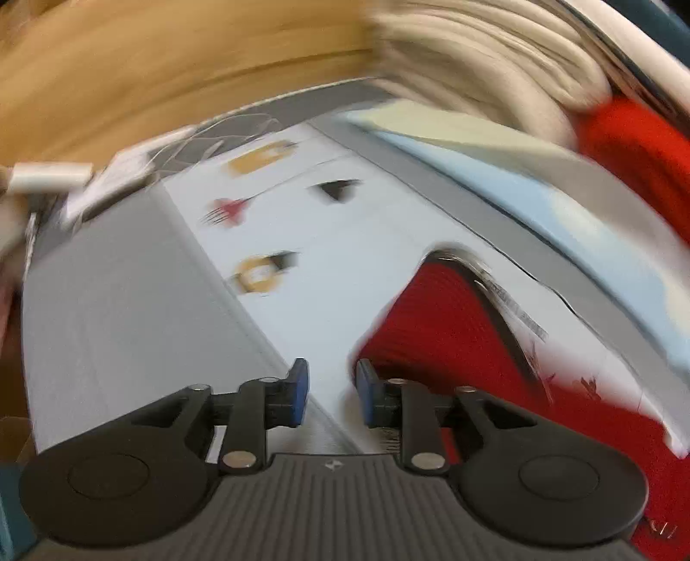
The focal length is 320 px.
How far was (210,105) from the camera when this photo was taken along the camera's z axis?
59.8 cm

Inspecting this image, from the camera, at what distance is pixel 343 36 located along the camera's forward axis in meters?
0.659

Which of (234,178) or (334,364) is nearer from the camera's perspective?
(334,364)

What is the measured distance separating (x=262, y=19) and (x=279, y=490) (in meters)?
0.804

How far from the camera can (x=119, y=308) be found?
325 mm

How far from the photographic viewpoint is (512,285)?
0.357 meters

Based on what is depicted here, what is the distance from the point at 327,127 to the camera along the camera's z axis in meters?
0.567

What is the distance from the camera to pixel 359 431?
0.853 feet

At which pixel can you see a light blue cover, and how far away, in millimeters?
(539, 194), 436 millimeters

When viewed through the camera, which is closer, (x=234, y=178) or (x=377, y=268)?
(x=377, y=268)

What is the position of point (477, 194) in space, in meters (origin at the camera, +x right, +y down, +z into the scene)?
(0.223, -0.147, 0.462)

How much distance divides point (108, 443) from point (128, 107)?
2.264 feet

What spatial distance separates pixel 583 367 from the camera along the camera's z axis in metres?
0.289

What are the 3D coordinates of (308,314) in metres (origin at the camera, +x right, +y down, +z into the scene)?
(-0.030, 0.028, 0.329)

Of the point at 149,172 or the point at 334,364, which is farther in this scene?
the point at 149,172

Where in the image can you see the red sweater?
[449, 332]

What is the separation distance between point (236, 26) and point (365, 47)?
1.245 feet

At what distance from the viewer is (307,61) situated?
664 mm

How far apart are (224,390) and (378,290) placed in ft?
0.627
